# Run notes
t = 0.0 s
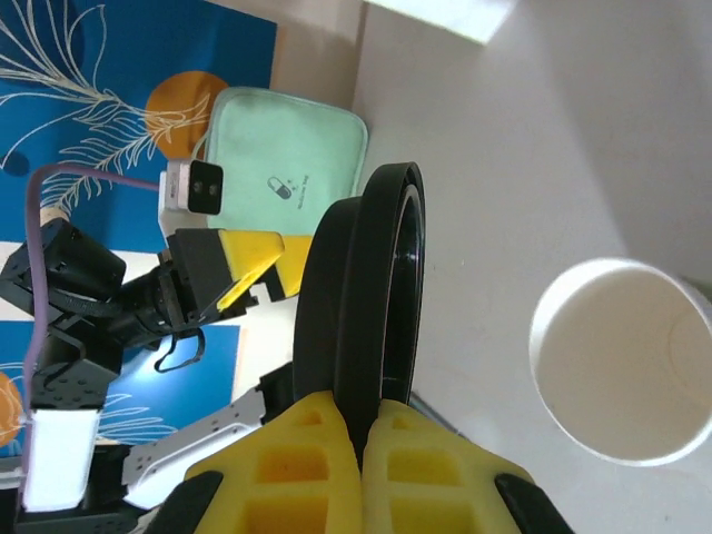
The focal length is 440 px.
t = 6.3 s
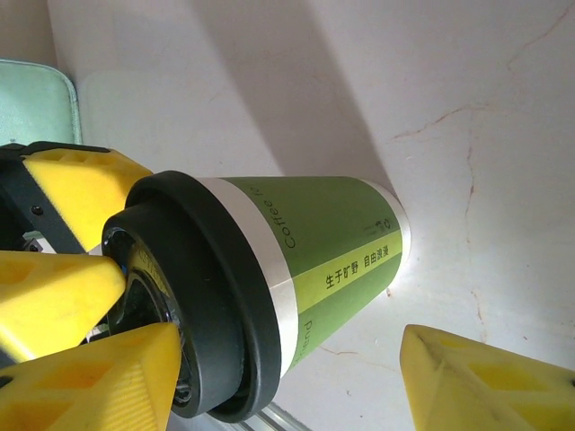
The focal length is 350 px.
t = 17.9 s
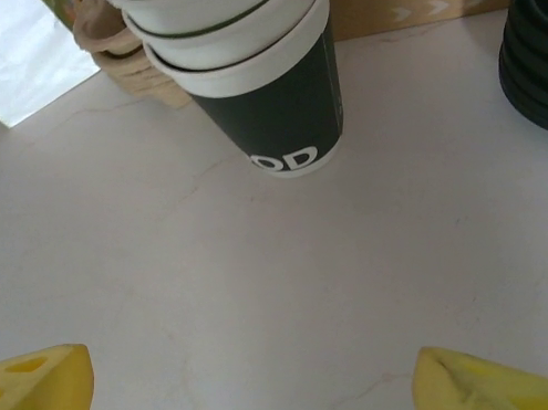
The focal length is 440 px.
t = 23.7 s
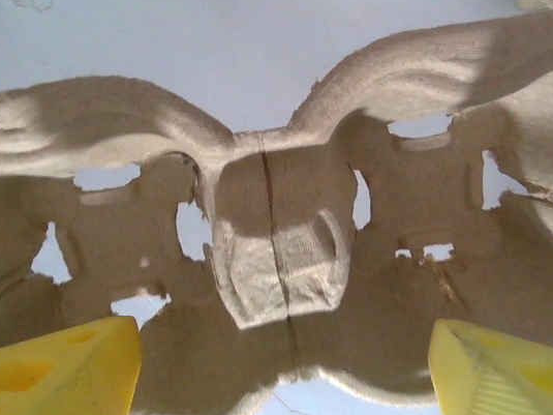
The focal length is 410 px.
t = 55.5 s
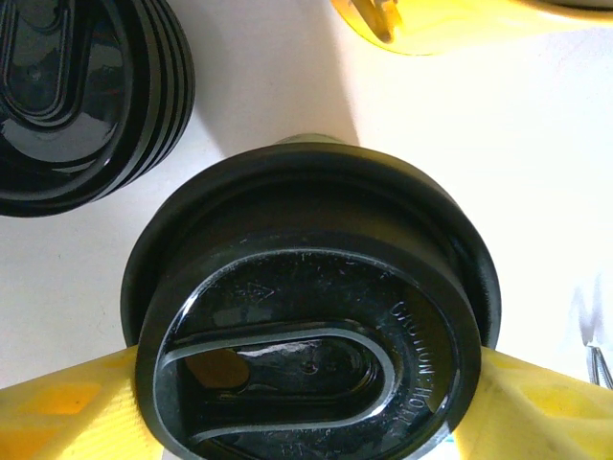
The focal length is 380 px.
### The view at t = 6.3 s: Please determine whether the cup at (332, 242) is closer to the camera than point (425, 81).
yes

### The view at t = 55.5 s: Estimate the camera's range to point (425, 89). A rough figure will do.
Somewhere near 170 mm.

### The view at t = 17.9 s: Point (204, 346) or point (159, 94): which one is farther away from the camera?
Point (159, 94).

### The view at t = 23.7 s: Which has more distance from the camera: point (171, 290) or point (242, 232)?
Probably point (171, 290).

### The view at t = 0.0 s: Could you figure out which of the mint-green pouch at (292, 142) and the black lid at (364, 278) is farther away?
I think the mint-green pouch.

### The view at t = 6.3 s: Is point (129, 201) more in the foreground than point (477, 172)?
yes

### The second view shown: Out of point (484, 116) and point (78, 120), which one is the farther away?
Point (78, 120).

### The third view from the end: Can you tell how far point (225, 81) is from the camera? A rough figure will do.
178 mm from the camera.

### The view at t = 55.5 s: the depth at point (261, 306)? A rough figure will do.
Around 75 mm.

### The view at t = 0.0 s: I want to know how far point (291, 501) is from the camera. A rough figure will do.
The depth is 59 mm.

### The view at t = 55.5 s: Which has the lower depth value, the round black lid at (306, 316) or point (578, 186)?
Pretty sure it's the round black lid at (306, 316).

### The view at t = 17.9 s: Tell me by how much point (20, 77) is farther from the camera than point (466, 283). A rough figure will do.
By about 144 mm.

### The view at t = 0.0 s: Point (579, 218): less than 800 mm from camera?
yes

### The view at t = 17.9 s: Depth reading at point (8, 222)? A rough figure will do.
I'd estimate 336 mm.

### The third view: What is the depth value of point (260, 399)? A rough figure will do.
The camera is 217 mm from point (260, 399).

